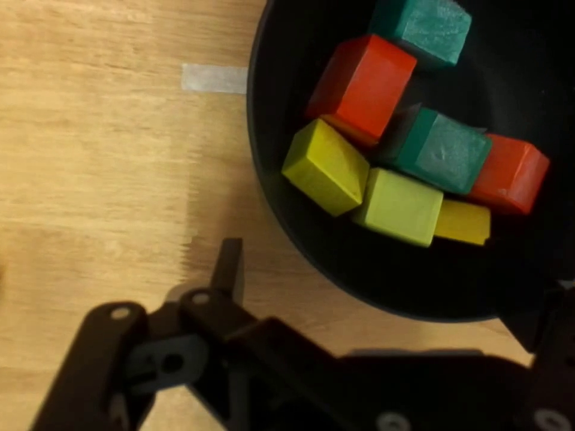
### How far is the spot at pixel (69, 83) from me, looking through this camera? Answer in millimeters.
Roughly 215 millimeters from the viewpoint.

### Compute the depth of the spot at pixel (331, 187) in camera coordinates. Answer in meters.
0.198 meters, roughly.

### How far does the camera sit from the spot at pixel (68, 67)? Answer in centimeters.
The depth is 21.4 centimeters.

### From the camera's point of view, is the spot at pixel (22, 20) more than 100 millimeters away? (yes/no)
yes

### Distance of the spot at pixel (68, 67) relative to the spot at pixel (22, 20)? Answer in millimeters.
29 millimeters or so.

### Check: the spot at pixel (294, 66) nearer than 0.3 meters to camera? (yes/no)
yes

